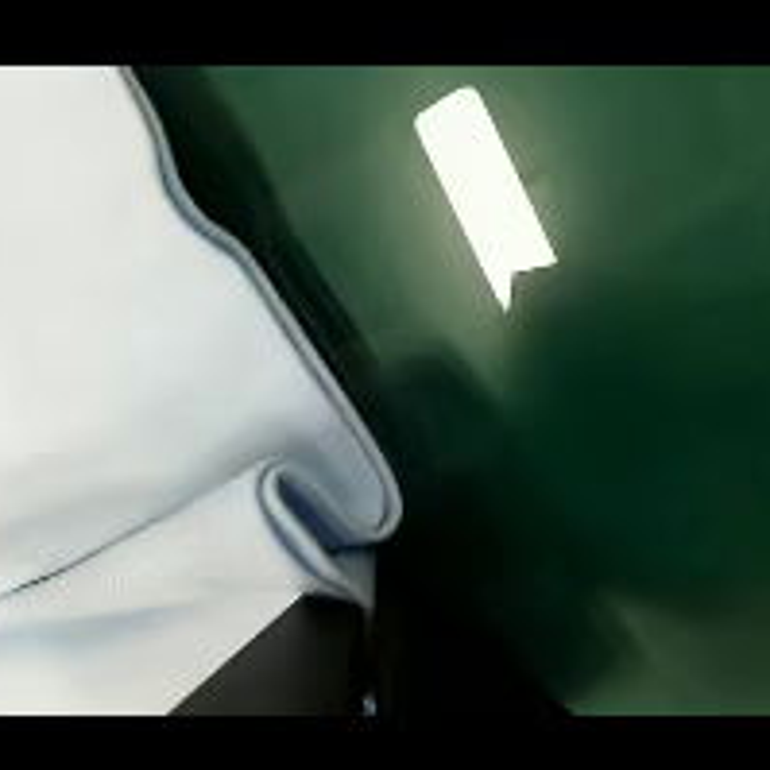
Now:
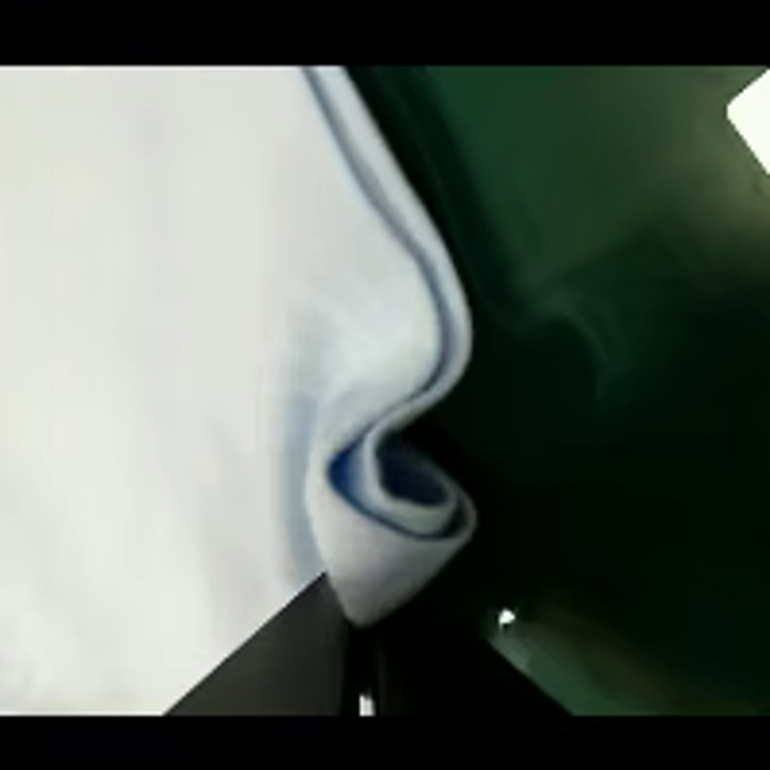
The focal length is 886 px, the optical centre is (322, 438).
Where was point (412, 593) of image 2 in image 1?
on the gripper
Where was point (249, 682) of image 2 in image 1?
on the gripper
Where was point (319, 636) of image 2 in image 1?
on the gripper
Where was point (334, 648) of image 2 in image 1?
on the gripper
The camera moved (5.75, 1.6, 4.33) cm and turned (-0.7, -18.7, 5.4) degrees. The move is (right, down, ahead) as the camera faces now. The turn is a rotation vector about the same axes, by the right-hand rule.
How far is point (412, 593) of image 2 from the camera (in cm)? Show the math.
In image 1: it moves with the camera, so can't triangulate
Depth by eye ≈ 14.3 cm
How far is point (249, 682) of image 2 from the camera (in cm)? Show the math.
In image 1: it moves with the camera, so can't triangulate
Depth by eye ≈ 11.2 cm
